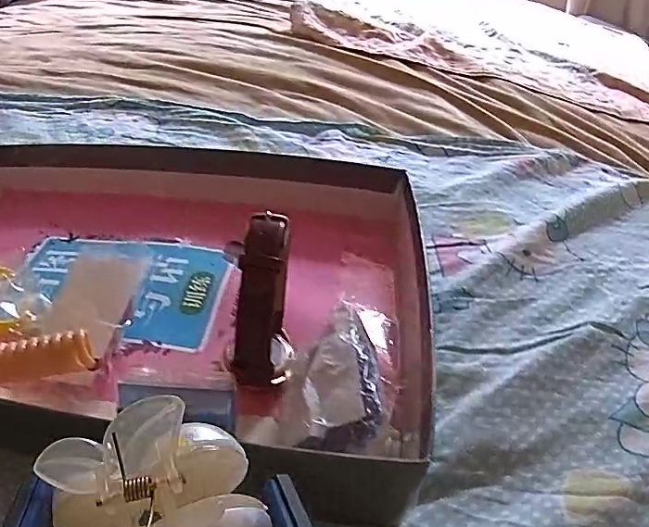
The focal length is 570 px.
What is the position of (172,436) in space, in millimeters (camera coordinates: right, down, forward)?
(-29, 34, 104)

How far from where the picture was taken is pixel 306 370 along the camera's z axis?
0.219 metres

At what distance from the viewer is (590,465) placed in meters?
0.228

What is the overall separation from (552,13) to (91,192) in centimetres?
152.3

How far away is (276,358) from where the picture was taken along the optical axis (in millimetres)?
249

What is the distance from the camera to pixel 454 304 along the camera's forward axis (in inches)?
12.04

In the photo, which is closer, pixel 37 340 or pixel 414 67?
pixel 37 340

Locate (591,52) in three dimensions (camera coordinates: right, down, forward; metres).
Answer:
(0.600, -0.458, 1.075)

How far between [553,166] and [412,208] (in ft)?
0.749

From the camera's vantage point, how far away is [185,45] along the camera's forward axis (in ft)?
2.516

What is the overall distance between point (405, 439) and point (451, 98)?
49.2cm

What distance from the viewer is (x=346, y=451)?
0.639 feet

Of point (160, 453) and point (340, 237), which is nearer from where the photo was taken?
point (160, 453)

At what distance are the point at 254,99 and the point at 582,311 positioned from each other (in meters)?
0.393

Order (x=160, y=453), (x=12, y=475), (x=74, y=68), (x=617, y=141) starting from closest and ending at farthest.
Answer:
(x=160, y=453) < (x=12, y=475) < (x=617, y=141) < (x=74, y=68)

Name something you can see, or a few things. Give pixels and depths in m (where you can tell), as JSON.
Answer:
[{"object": "orange spiral tie", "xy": [24, 352]}, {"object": "box", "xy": [404, 482], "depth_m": 0.182}]

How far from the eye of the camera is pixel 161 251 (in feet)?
1.052

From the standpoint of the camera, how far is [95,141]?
46.7 cm
